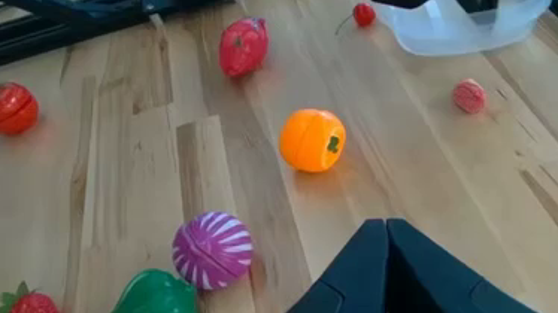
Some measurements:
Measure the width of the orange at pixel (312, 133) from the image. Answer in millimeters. 53 mm.
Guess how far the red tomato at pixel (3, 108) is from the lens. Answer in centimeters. 48.0 cm.
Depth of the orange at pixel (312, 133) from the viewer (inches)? 15.3 in.
